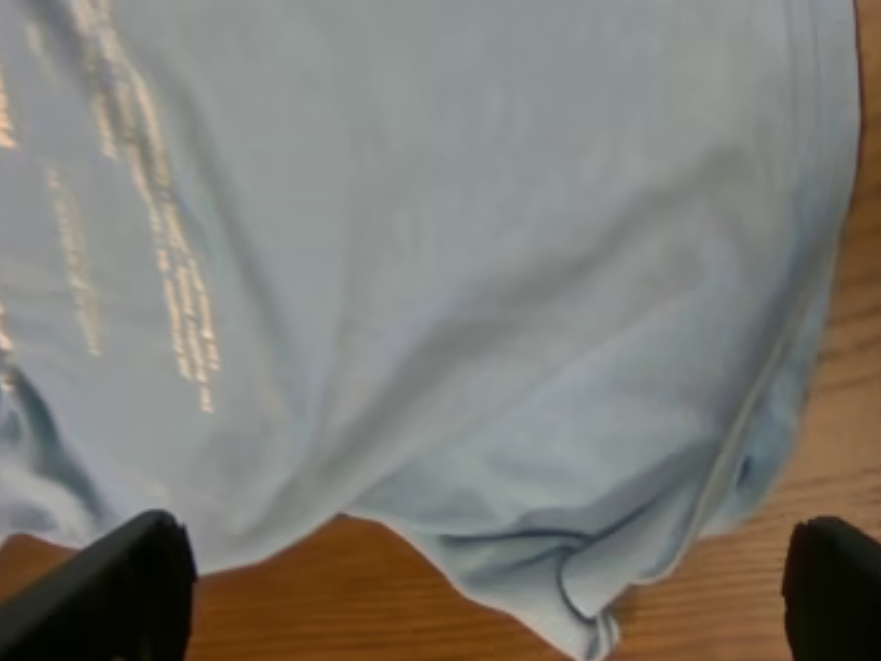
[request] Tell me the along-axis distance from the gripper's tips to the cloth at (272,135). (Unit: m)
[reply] Around 0.21 m to go.
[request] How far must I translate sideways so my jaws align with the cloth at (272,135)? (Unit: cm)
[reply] 8 cm to the left to line up with the cloth at (272,135).
